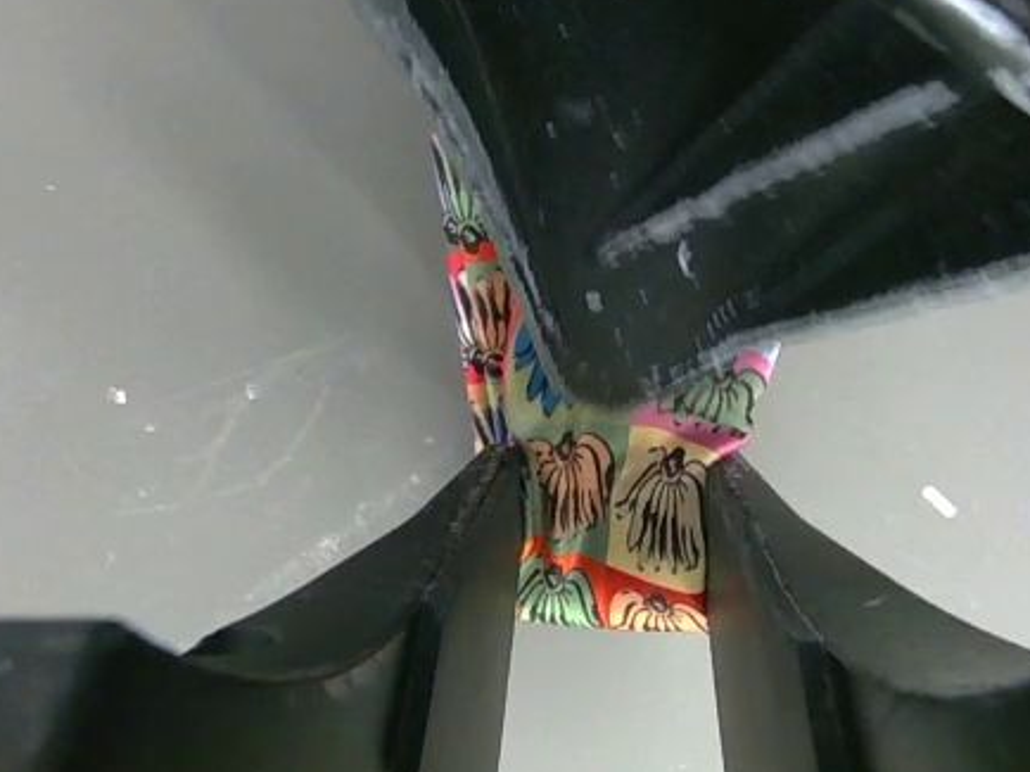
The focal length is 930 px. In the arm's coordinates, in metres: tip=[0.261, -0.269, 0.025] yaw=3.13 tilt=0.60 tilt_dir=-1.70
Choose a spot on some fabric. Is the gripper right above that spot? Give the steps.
Fabric: at (615, 549)
Where the gripper would land: (609, 467)
Error right in the picture ≈ -0.001 m
Error up in the picture ≈ -0.006 m
Picture right, in the arm's axes = (cos(yaw), sin(yaw)) = (cos(3.13), sin(3.13)) = (-1.000, 0.012)
Picture up, in the arm's axes = (-sin(yaw), cos(yaw)) = (-0.012, -1.000)
Move = error right × picture right + error up × picture up = -0.001 × (-1.000, 0.012) + (-0.006) × (-0.012, -1.000) = (0.001, 0.006) m
New position = tip + move = (0.261, -0.269) + (0.001, 0.006) = (0.262, -0.263) m
Distance to move = √(0.001² + 0.006²) = 0.006 m
Lined up (within 0.02 m)? 0.006 < 0.02, so yes
